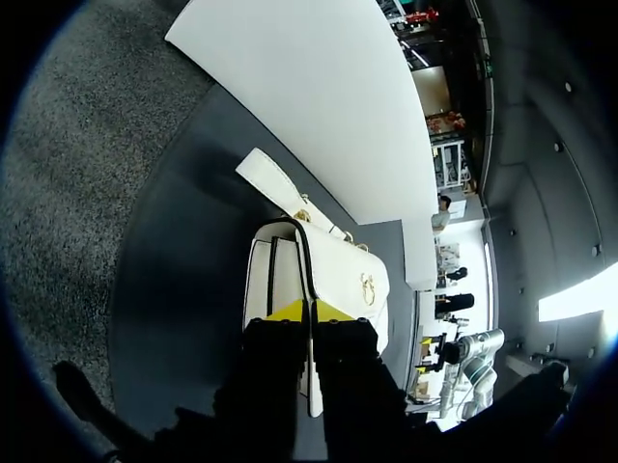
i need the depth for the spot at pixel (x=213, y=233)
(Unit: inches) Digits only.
5.2

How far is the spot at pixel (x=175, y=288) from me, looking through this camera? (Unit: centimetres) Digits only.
10.1

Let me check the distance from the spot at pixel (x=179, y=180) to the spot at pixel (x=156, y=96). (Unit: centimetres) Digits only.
7.1

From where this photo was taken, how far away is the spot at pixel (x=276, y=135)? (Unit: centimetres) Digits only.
19.7

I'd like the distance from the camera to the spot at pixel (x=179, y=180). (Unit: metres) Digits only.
0.113

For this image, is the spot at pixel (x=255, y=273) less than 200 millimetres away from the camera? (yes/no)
yes

